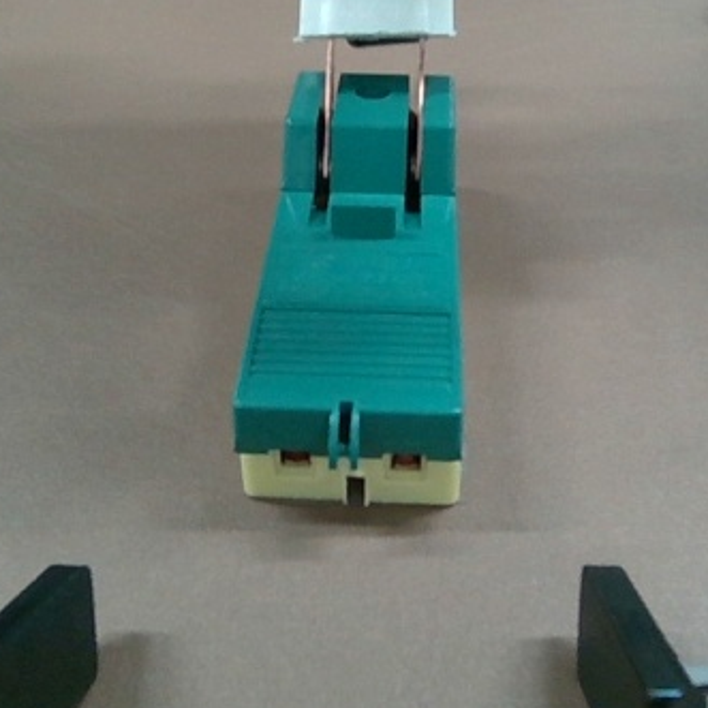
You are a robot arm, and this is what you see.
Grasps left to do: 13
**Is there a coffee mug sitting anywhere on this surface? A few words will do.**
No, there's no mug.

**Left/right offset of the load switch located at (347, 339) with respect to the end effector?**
0.3 cm to the right

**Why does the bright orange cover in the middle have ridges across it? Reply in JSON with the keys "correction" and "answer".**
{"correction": "The ridged cover is green, not orange.", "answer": "The photo doesn't show why it has ridges; they may be for grip."}

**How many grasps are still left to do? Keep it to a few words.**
13 grasps left

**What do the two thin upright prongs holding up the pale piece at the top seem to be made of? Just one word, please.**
Metal

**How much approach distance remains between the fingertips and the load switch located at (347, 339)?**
0.5 cm

